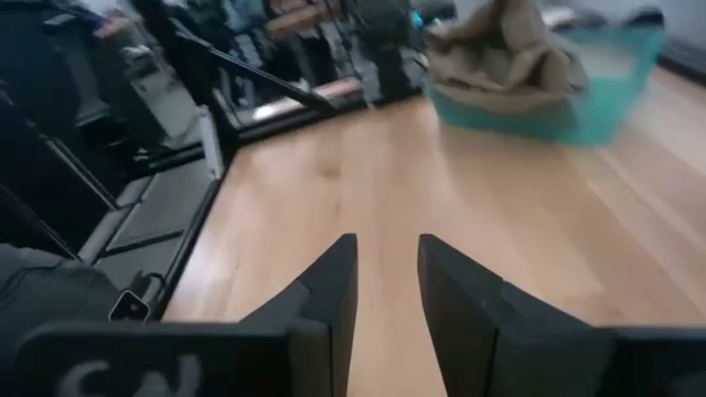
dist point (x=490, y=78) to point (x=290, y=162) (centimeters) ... 36.0
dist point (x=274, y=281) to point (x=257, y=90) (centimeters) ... 43.6
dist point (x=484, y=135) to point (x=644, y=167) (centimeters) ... 19.6
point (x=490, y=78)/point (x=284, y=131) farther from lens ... point (x=284, y=131)
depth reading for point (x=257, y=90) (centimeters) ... 71.9
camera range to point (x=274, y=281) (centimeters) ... 43.2
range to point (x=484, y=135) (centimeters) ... 52.4
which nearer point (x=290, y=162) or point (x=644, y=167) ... point (x=644, y=167)
